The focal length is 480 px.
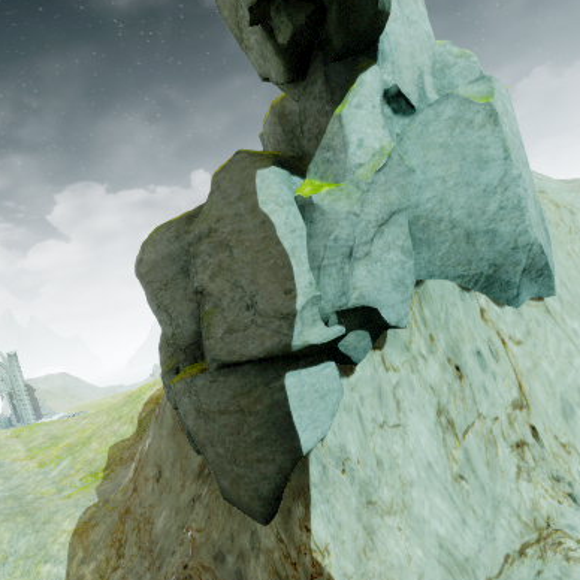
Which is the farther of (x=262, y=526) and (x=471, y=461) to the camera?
(x=262, y=526)

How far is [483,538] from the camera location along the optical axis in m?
12.6

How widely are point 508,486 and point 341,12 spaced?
1320cm

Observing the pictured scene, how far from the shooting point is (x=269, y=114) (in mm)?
22002

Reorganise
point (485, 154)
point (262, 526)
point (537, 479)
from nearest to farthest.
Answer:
point (537, 479) < point (485, 154) < point (262, 526)

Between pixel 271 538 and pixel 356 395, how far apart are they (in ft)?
17.1

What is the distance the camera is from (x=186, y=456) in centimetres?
1806

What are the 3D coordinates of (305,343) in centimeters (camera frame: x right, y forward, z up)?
(43, 1412, -162)

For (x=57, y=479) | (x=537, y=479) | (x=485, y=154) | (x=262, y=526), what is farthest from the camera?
(x=57, y=479)

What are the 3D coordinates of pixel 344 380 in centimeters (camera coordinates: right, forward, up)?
(172, 1543, -298)

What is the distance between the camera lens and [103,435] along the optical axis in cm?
2912

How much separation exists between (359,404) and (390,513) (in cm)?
327

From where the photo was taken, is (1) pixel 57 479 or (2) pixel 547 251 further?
(1) pixel 57 479

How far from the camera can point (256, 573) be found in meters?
14.1

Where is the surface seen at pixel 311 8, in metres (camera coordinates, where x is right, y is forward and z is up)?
(0.51, 13.36, 7.37)

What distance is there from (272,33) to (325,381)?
1069cm

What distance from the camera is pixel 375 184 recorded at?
44.1 ft

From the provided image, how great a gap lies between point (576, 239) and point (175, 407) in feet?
45.4

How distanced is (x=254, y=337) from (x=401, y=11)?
10633 millimetres

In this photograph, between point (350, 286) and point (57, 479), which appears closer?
point (350, 286)

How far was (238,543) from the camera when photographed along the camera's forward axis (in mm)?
14497

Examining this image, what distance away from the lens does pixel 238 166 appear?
1537 centimetres

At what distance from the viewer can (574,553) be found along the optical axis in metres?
11.4
